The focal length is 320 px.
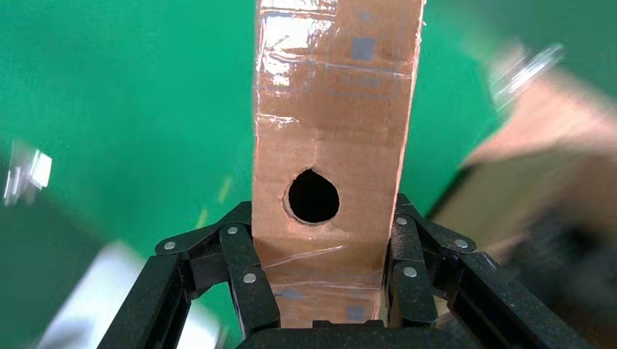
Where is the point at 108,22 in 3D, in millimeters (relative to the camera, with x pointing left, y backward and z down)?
(329, -512, -253)

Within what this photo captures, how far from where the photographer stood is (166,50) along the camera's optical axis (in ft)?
1.655

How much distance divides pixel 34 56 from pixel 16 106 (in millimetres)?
91

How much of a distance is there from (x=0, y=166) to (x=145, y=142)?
0.271 meters

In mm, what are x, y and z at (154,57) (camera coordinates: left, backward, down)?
(251, -508, -195)

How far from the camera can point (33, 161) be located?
1.800 feet

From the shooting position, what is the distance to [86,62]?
51.9 centimetres

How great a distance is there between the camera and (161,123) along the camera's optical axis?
51.5cm

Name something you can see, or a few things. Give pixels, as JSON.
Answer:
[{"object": "box", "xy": [335, 110]}]

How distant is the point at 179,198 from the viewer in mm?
523

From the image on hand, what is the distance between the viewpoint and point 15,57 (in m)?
0.534

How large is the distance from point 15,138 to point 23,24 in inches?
7.58

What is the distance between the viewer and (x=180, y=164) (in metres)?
0.517

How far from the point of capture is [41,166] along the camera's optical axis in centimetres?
54.8

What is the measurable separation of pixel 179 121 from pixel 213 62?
0.357 feet
